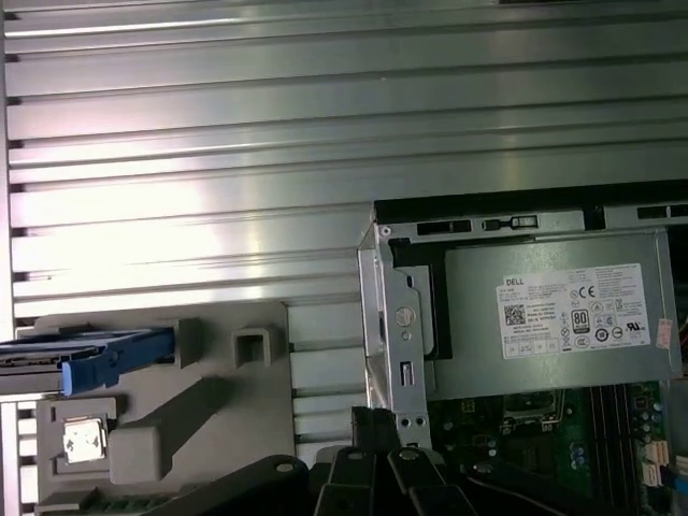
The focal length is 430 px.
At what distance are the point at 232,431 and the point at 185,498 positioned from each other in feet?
0.960

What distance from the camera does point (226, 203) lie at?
378 mm

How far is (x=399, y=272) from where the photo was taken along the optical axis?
20.3cm

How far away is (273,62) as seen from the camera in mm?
386

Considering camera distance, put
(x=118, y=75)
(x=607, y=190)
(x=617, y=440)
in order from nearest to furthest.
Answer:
(x=607, y=190), (x=617, y=440), (x=118, y=75)

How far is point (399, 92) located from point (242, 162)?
156 millimetres

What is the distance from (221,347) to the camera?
0.365 metres

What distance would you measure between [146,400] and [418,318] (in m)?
0.271

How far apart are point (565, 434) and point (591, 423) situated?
0.024 meters

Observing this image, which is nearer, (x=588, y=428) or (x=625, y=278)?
(x=625, y=278)

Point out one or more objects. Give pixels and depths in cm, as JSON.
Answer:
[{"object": "grey power supply", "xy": [548, 323], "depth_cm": 21.7}, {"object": "disk", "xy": [108, 359], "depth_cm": 23.5}, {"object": "grey holder", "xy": [183, 409], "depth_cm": 27.7}]

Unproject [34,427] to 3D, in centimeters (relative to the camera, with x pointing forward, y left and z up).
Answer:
(36.3, 26.7, -14.2)

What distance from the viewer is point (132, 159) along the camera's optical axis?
379mm

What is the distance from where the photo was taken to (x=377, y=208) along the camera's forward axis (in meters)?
0.206

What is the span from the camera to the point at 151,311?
368 millimetres

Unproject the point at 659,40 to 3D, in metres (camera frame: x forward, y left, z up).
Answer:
(0.393, -0.294, 0.208)

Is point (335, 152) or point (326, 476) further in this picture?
point (335, 152)

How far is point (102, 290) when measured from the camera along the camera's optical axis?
0.372m
